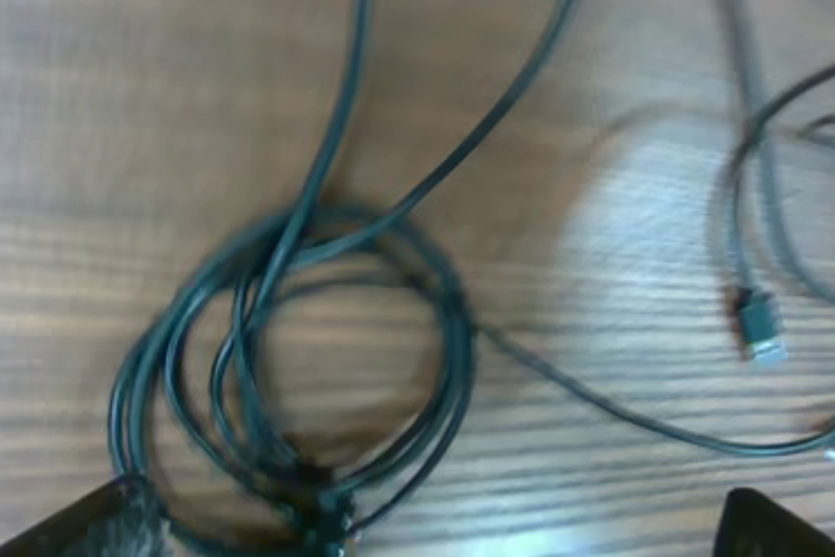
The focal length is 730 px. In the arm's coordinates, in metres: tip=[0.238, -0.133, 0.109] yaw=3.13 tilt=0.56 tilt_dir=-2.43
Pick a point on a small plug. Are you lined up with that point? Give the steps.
Small plug: at (753, 308)
Where the gripper would land: (258, 342)
Error right in the picture ≈ 0.193 m
Error up in the picture ≈ -0.002 m
Picture right, in the arm's axes = (cos(yaw), sin(yaw)) = (cos(3.13), sin(3.13)) = (-1.000, 0.012)
Picture up, in the arm's axes = (-sin(yaw), cos(yaw)) = (-0.012, -1.000)
Move = error right * picture right + error up * picture up = 0.193 * (-1.000, 0.012) + (-0.002) * (-0.012, -1.000) = (-0.193, 0.004) m
Goal = tip + move = (0.238, -0.133) + (-0.193, 0.004) = (0.045, -0.129) m
Length of the move = sqrt((-0.193)^2 + 0.004^2) = 0.193 m
Lined up (within 0.02 m)? 0.193 >= 0.02, so no
